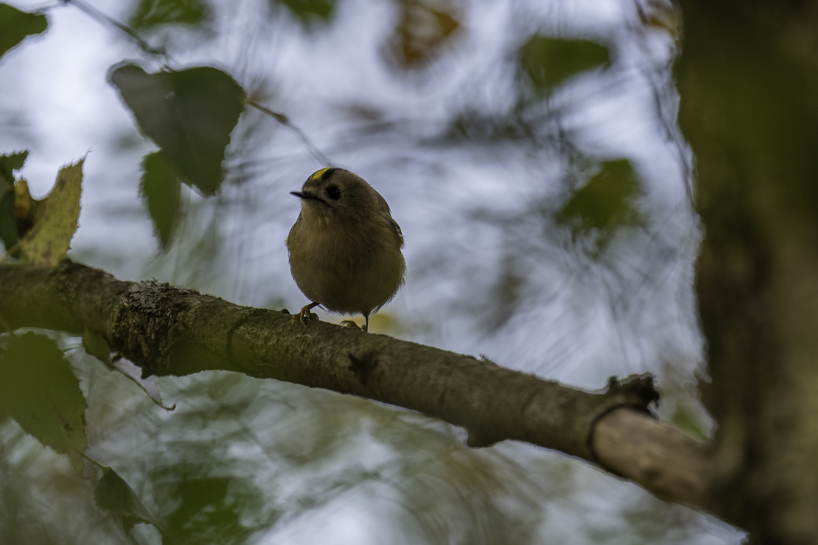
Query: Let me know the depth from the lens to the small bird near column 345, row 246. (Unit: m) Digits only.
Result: 0.328
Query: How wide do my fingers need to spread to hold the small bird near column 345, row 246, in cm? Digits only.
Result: 4.8
